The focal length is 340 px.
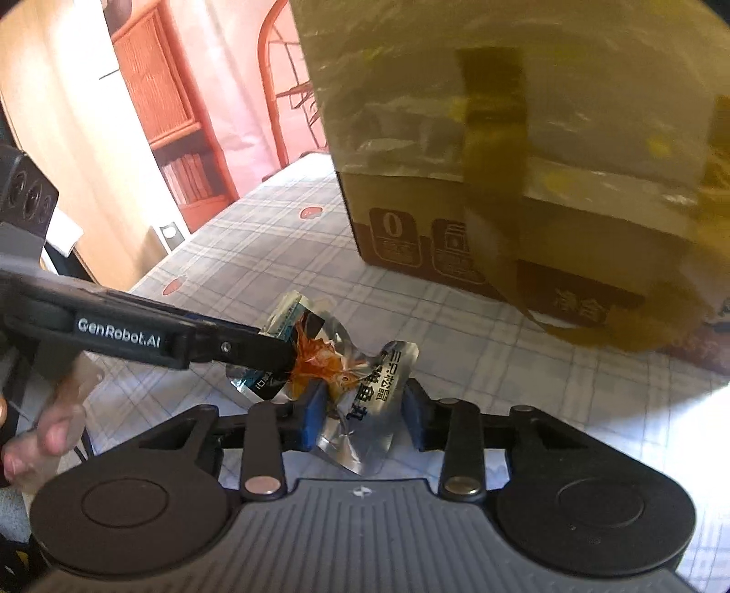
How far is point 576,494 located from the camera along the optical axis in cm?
4.7

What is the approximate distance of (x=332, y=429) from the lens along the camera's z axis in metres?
0.153

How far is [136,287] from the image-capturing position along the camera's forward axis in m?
0.328

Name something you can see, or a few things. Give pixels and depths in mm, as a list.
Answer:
- snack packet (346, 392): 150 mm

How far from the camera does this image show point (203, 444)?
0.219 ft

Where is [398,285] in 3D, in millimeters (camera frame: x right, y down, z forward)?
(25, -13, 237)

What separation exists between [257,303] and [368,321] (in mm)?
94

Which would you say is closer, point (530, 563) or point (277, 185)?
point (530, 563)

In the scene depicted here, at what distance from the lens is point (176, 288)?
30.3 centimetres

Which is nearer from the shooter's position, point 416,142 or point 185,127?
point 416,142

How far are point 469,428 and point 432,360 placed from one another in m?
0.110

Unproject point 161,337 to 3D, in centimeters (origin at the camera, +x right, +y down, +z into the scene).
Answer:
(-7.4, 1.3, 11.0)

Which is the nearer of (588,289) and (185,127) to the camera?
(588,289)

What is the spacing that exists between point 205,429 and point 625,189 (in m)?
0.172

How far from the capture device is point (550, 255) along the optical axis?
0.155 metres

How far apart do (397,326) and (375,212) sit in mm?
75

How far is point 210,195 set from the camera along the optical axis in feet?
2.107

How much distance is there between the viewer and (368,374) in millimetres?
149
